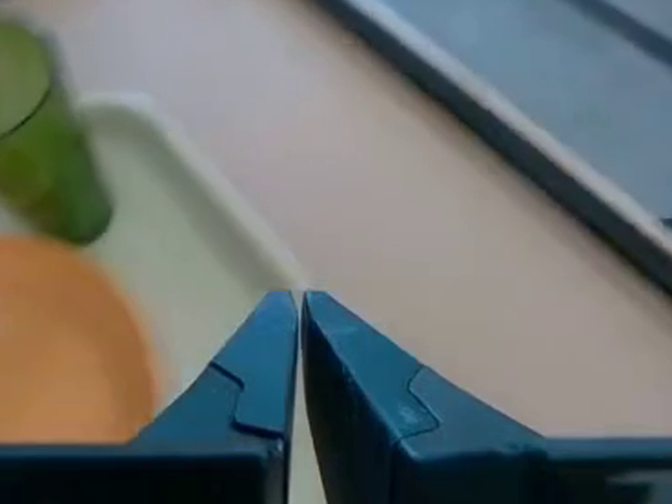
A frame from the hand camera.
Which is nearer in depth, point <660, 312> or point <638, 64>?
A) point <660, 312> B) point <638, 64>
-> A)
Camera distance of point <519, 164>?
A) 46 cm B) 148 cm C) 83 cm
-> A)
Point <541, 8> to point <75, 186>, how far?
A) 88 cm B) 175 cm C) 348 cm
-> B)
Is point <75, 186> in excess of 62 cm from the lens?
A) No B) Yes
-> A)
So how far away from us is point <505, 55> in this picture?
A) 171 cm B) 105 cm C) 452 cm D) 278 cm
-> A)
Find the real distance, not the image one, between point <505, 55> and point <519, 164>.
A) 275 cm B) 388 cm C) 138 cm D) 195 cm
-> C)
What's the distance from my viewpoint to point <663, 19>?
A) 180 cm B) 112 cm
-> A)
